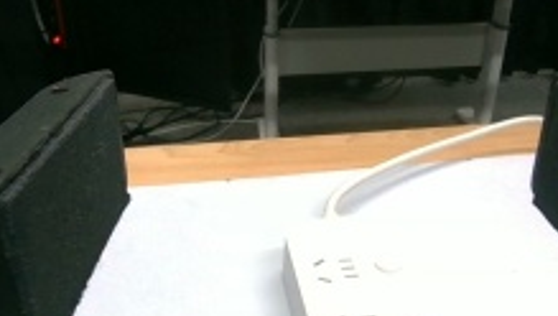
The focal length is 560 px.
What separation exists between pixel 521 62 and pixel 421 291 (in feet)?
8.046

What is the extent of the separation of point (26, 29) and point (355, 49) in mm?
1027

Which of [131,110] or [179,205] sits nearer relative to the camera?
[179,205]

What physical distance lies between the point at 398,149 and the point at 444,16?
6.234 ft

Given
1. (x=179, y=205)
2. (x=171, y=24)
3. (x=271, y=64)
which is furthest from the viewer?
(x=171, y=24)

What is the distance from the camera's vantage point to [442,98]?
228.2 centimetres

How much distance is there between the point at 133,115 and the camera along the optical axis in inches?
84.68

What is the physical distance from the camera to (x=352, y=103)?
88.11 inches

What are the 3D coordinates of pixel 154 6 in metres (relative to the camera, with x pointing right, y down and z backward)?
(-0.433, -0.528, -1.906)

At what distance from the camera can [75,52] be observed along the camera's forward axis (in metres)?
2.030

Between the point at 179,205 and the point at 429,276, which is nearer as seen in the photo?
the point at 429,276

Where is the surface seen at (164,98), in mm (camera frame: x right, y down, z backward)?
(-430, -227, -2082)

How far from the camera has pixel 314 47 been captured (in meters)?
1.869

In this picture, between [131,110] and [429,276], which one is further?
[131,110]

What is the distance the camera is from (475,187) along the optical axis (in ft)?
1.407

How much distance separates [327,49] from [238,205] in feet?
5.048

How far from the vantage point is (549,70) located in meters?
2.480

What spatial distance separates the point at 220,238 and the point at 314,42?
1560mm

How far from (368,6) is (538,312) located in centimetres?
200.8

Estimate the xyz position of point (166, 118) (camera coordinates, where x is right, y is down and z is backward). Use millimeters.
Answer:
(-430, -154, -2133)

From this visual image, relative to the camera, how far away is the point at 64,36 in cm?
196.9

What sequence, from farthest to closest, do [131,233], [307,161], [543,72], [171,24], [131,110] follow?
1. [543,72]
2. [131,110]
3. [171,24]
4. [307,161]
5. [131,233]

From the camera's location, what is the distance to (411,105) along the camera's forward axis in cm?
221.3
